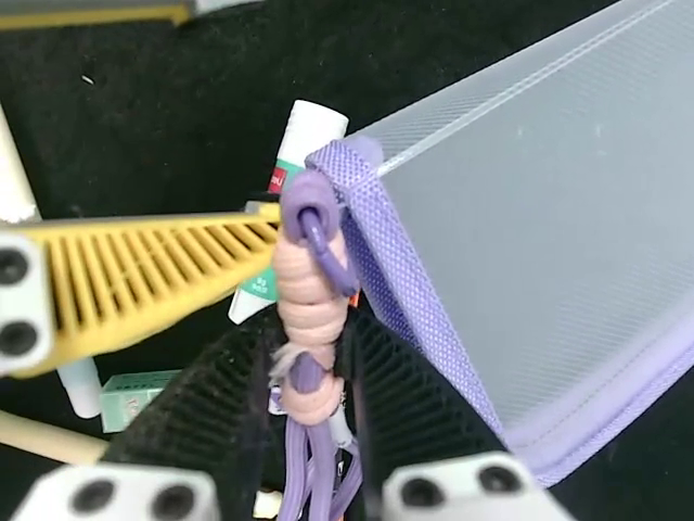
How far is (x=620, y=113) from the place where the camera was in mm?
198

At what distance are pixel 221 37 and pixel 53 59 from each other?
0.06 metres

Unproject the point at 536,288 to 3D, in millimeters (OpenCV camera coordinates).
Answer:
(81, 14, 205)

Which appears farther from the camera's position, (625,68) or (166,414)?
(625,68)

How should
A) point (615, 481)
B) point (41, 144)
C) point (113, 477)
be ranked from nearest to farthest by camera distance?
point (113, 477) → point (41, 144) → point (615, 481)

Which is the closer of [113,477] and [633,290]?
[113,477]

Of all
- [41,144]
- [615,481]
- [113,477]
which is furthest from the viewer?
[615,481]

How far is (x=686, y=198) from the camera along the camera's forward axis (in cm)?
20.6

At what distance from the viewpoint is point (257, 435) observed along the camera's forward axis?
0.10 meters

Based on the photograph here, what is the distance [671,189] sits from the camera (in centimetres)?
20.5

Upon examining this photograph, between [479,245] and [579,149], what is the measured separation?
0.181 feet

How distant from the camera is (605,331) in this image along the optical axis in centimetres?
21.1

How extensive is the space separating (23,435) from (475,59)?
0.22m

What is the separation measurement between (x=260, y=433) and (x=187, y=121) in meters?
0.13

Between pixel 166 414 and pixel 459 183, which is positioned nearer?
pixel 166 414

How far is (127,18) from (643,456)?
0.924 ft

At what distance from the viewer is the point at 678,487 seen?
0.23 m

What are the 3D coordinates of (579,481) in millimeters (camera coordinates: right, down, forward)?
(109, 103, 225)

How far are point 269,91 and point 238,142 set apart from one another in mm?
22

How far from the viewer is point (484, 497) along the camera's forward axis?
73 mm

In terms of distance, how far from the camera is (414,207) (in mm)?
194

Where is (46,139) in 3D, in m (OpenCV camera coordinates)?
(-0.106, -0.041, 0.178)

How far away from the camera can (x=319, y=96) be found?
0.607 ft
